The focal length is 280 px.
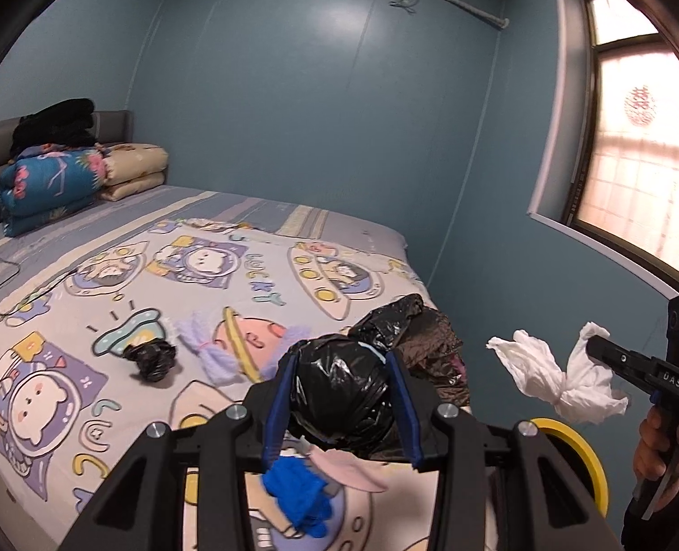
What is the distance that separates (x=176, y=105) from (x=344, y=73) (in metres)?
1.22

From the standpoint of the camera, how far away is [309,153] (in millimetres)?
1584

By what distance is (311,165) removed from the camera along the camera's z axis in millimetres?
1612

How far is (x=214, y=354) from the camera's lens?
0.38m

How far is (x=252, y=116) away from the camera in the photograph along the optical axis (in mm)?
1502

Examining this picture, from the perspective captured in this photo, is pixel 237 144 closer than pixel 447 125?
No

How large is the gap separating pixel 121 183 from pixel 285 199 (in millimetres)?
1078

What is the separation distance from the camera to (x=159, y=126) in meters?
1.53

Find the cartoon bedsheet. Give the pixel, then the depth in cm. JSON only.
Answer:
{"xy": [161, 279], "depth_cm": 54.6}

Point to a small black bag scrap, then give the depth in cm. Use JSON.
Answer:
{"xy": [150, 359], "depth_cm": 30.0}

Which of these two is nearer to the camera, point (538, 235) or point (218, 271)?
point (218, 271)

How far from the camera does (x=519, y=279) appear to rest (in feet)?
2.74

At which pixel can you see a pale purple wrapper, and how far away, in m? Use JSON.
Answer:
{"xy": [205, 345], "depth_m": 0.387}

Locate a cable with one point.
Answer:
[5, 314]

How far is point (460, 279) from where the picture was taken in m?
1.37

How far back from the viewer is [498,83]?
1151 millimetres

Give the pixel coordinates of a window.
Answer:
(644, 157)

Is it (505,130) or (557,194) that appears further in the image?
(505,130)

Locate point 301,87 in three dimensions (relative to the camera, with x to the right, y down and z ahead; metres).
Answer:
(-0.237, -1.178, 1.412)

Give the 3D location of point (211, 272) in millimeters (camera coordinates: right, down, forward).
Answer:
(-317, -11, 630)

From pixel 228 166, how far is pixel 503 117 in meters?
1.71

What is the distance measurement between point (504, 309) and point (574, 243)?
39.6cm

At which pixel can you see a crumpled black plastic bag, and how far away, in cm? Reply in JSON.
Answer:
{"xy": [340, 390], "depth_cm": 9.9}
